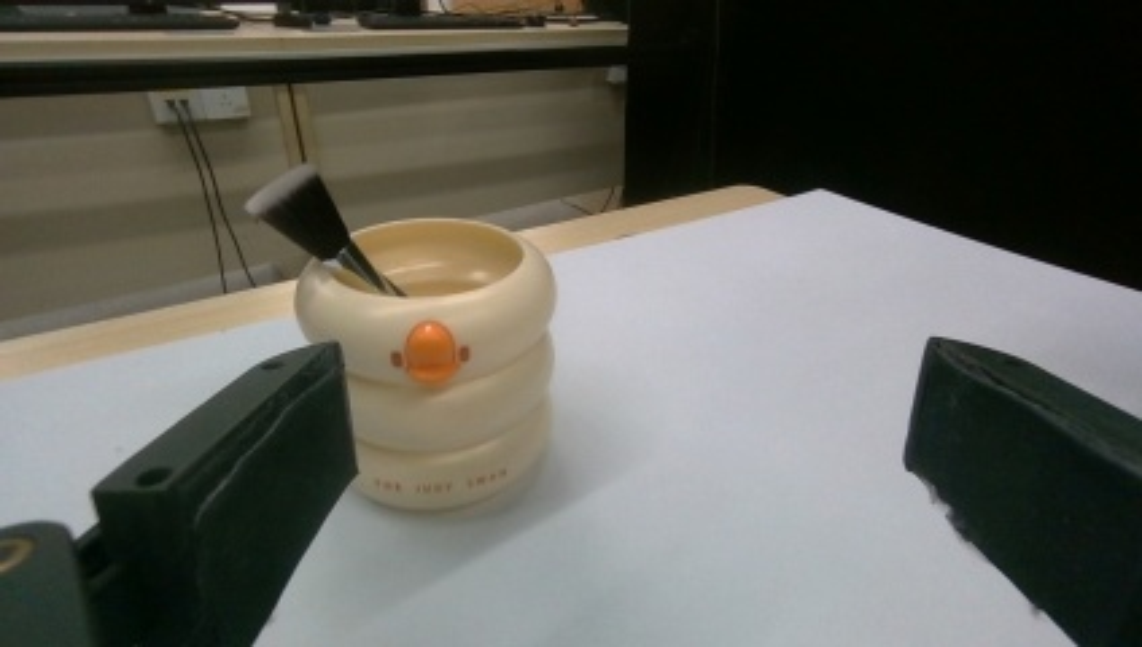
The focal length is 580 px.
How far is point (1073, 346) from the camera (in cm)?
38.0
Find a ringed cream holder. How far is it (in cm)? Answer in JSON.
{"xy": [451, 354], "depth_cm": 19.8}
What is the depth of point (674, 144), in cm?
151.0
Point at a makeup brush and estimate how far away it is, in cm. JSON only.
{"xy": [292, 203], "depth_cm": 19.8}
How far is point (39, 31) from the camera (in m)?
1.138
